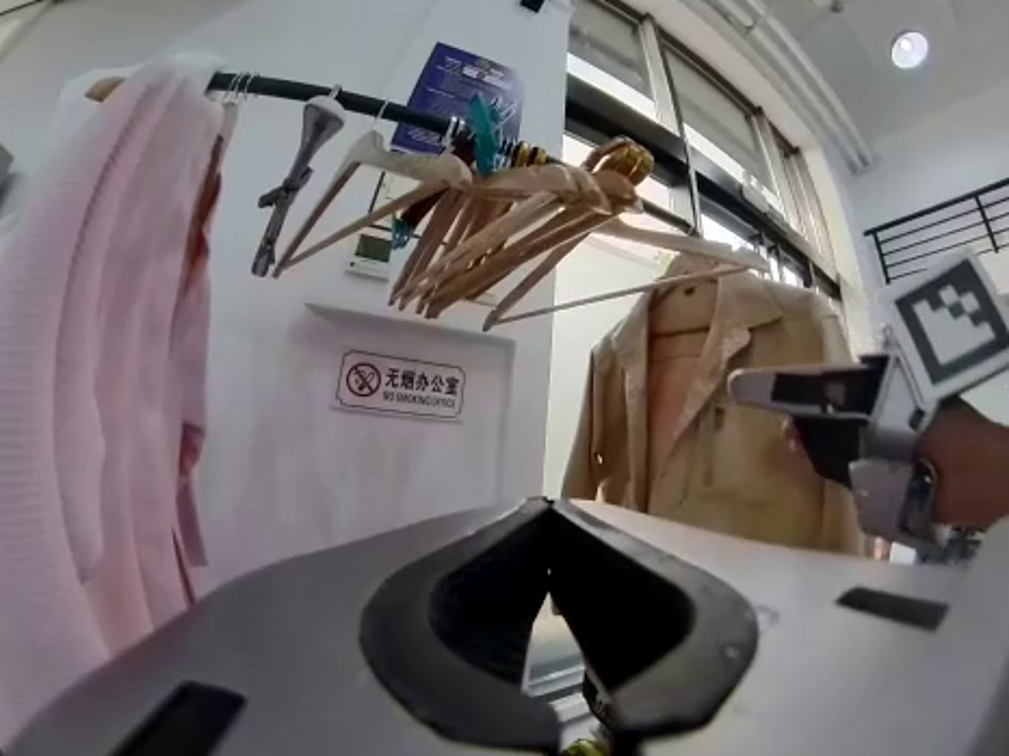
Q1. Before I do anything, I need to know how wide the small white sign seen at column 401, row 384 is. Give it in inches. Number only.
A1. 4.6

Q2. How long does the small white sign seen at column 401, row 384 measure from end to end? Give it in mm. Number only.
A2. 260

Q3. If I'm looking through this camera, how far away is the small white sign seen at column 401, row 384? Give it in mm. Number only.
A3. 618

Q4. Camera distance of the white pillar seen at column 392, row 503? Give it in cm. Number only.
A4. 56.5

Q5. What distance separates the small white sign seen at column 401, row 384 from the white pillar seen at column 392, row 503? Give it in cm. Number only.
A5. 23.7

